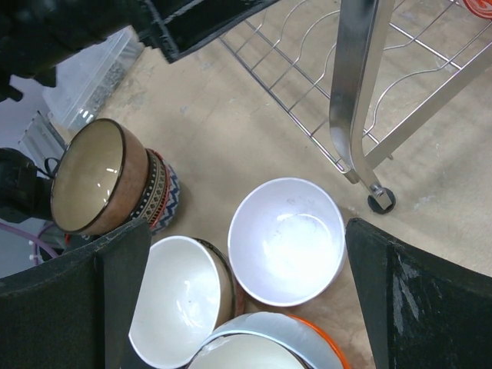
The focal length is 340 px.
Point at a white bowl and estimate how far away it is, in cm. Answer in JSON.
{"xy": [287, 228], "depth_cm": 33.6}
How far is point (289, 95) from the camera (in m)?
0.39
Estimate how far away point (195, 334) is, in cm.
33.0
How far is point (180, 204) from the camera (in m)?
0.43
